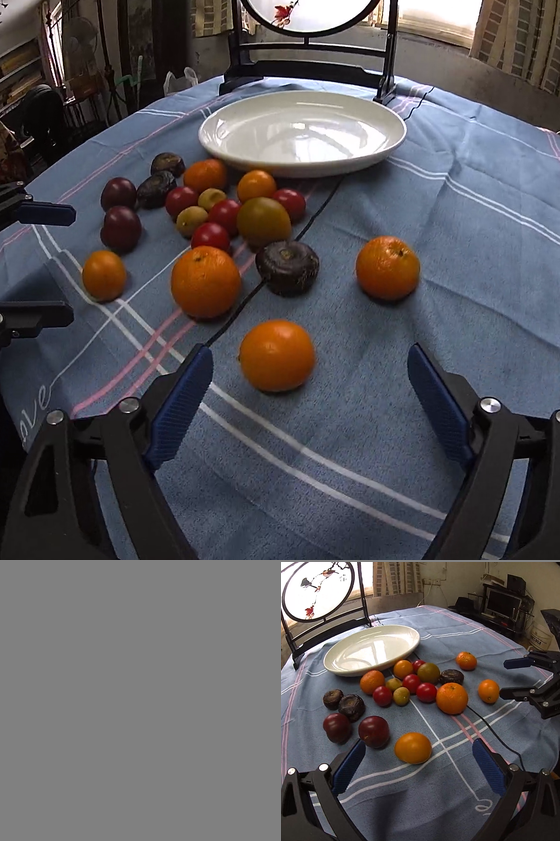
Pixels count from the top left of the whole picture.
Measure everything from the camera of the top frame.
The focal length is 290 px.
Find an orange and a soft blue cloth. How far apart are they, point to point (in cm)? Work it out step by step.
Orange: pixel (277, 354), depth ≈ 13.2 cm
Soft blue cloth: pixel (474, 231), depth ≈ 23.7 cm
Difference in the image plane ≈ 18.4 cm
Depth difference = 23.7 - 13.2 = 10.5 cm
Total distance = sqrt(difference in the image plane^2 + depth difference^2) = sqrt(18.4^2 + 10.5^2) = 21.2 cm
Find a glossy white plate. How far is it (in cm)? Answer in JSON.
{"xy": [225, 135], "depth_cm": 34.2}
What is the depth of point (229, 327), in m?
0.173
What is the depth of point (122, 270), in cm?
18.0
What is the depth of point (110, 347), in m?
0.152
